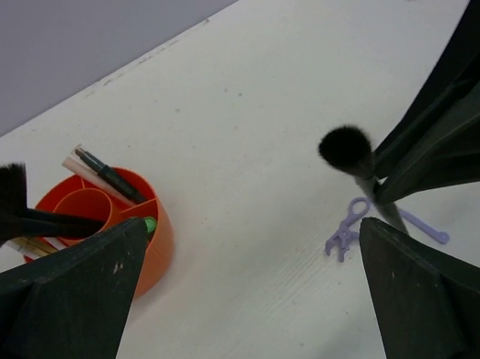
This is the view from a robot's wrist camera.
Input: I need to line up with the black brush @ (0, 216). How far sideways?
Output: left: 21.5 centimeters
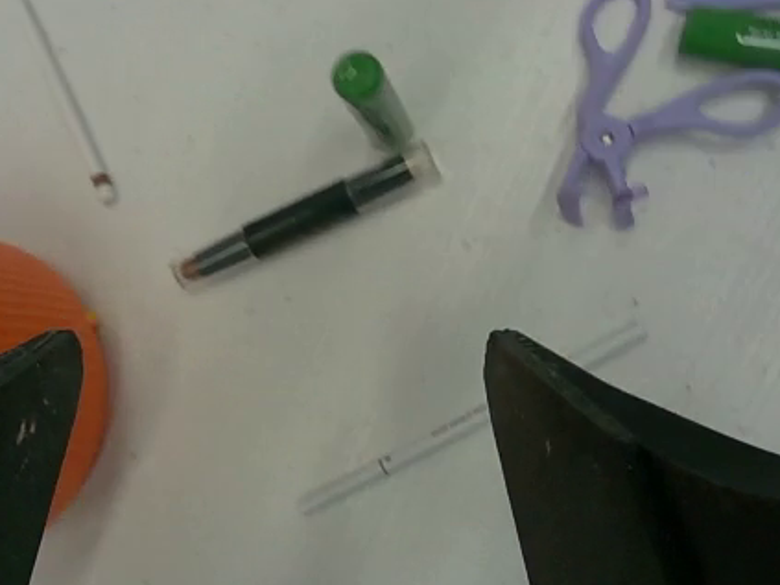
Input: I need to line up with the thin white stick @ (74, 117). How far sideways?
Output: left: 11.0 centimeters
